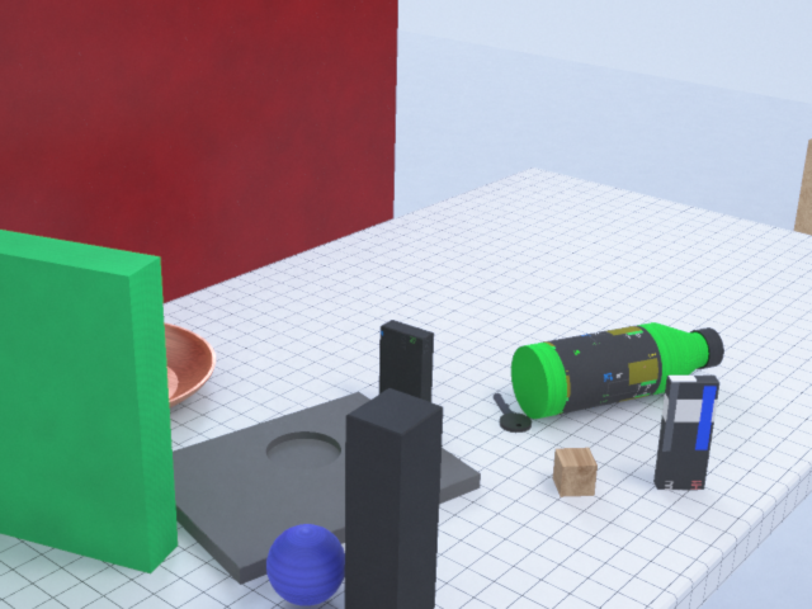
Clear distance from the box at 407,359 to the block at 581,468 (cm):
11.2 cm
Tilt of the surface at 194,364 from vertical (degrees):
61°
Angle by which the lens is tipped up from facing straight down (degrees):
67°
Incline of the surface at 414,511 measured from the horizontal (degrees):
90°
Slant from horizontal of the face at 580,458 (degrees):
0°
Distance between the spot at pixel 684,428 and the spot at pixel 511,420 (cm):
13.4 cm
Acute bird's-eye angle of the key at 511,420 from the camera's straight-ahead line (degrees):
23°
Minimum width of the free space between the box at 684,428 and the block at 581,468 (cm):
4.1 cm
